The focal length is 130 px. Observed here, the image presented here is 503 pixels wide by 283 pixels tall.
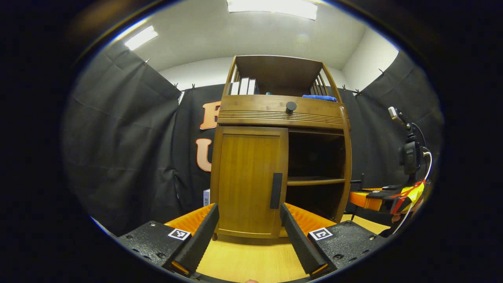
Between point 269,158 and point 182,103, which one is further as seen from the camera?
point 182,103

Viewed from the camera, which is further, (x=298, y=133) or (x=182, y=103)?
(x=182, y=103)

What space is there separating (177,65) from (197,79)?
1027 mm

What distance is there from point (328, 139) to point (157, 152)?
3.880 feet

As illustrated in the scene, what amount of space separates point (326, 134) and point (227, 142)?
15.56 inches

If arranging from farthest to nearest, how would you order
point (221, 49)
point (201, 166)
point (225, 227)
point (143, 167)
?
1. point (221, 49)
2. point (201, 166)
3. point (143, 167)
4. point (225, 227)

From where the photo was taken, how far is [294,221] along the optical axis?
0.341 ft

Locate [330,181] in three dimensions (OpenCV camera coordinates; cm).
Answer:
(30.0, 16.3, 37.8)

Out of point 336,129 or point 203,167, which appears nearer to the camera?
point 336,129

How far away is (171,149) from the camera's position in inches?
37.81

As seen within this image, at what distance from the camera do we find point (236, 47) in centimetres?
158.7

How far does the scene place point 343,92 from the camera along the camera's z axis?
3.625ft

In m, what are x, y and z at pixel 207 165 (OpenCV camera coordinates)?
(-0.357, 0.205, 0.968)

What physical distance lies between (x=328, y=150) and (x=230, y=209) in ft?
1.904

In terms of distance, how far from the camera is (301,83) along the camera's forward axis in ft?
2.843

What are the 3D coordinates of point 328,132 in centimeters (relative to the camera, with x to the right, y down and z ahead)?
(31.0, -4.4, 43.2)

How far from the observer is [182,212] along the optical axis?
85.8 cm

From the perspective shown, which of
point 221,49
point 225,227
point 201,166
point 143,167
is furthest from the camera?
point 221,49

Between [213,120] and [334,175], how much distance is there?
98.8cm

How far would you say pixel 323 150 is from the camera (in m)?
0.646

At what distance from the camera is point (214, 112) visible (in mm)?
1053

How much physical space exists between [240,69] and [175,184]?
3.946 ft

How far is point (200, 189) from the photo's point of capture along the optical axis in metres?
0.971
